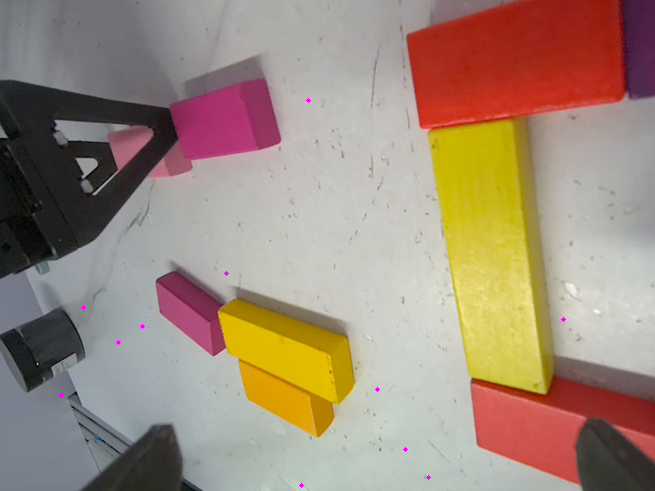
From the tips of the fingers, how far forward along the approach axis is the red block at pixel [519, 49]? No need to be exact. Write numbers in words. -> Two inches
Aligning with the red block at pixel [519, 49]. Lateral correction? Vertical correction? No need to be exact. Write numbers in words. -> Two inches right, three inches up
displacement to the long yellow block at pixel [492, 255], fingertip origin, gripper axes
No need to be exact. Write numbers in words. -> Two inches right, zero inches up, two inches forward
